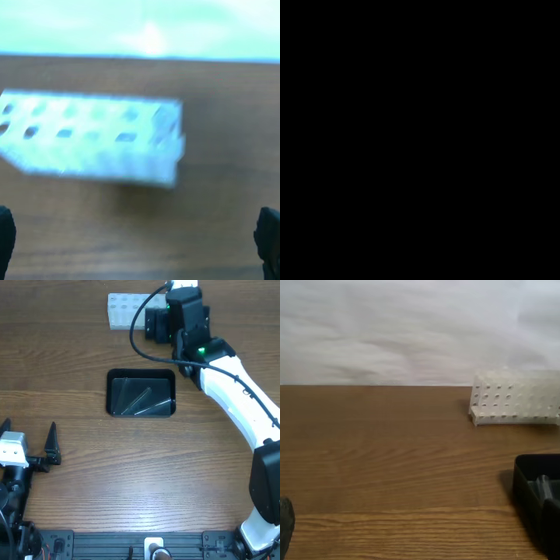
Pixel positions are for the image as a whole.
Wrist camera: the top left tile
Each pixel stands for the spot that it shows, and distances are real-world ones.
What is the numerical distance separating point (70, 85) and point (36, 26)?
9.0 centimetres

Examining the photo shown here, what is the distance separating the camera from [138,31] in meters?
0.344

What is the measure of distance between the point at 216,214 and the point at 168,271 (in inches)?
3.11

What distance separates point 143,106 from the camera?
0.239m

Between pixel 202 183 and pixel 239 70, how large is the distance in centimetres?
17.7

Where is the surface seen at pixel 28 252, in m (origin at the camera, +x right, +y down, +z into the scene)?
(-0.121, 0.122, 0.276)

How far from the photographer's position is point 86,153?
0.253 m

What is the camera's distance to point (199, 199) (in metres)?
0.292

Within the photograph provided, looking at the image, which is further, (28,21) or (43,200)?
(28,21)

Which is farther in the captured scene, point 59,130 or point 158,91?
point 158,91

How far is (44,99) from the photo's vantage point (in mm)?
249

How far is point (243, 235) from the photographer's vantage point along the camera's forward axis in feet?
0.892

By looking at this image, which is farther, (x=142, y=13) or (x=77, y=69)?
(x=77, y=69)

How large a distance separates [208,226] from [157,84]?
19.7 centimetres

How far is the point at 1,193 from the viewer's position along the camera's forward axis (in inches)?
12.09

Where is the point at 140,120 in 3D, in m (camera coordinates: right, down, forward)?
(0.000, -0.017, 0.234)

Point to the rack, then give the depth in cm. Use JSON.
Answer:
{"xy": [91, 140], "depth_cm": 23.2}

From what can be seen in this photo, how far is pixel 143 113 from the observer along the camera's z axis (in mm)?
236
